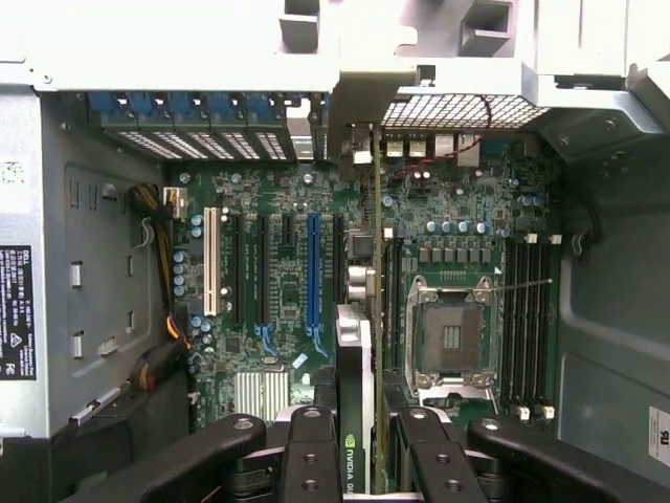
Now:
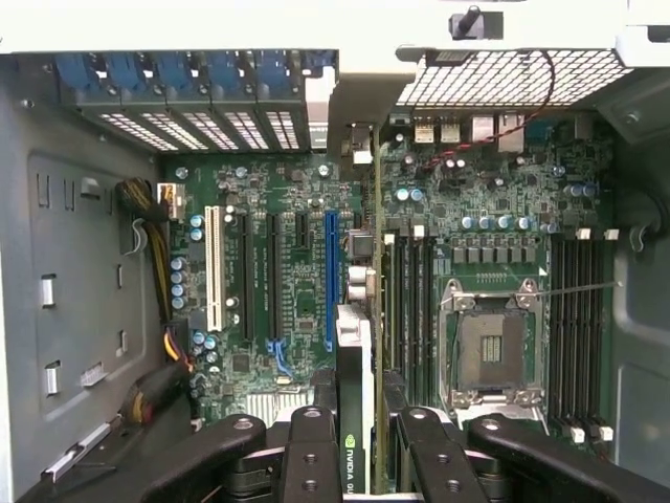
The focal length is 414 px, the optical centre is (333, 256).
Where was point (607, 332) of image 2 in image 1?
[553, 325]
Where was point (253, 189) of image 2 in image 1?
[246, 193]
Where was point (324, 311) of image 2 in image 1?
[305, 301]
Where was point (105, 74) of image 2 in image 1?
[125, 101]
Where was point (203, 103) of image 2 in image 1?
[204, 126]
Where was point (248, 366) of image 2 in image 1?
[239, 347]
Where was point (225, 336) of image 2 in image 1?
[219, 321]
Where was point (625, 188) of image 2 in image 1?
[570, 199]
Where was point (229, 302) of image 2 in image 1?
[223, 291]
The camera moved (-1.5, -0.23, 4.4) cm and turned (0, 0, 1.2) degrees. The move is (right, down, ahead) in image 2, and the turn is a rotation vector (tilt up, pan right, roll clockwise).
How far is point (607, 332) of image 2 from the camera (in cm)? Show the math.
In image 1: (553, 325)
Lens distortion: small
With the camera's turn undone = (553, 325) rotated by (0, 0, -1.2) degrees = (554, 320)
Disparity in x = 554 − 607 = -53 px
Pixels from centre = 554 − 333 = 221 px
Depth = (focal length × move right − pixels from centre × move ahead) / disparity = (414 × (-1.5) − 221 × 4.4) / (-53) = (-621 − 972.4) / (-53) = -1593.4 / (-53) = 30.1 cm
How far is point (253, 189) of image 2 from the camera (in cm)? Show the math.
In image 1: (246, 193)
Lens distortion: small
With the camera's turn undone = (246, 193) rotated by (0, 0, -1.2) degrees = (245, 195)
Disparity in x = 245 − 253 = -8 px, too small to triangulate
Estimated depth ≈ 29.2 cm
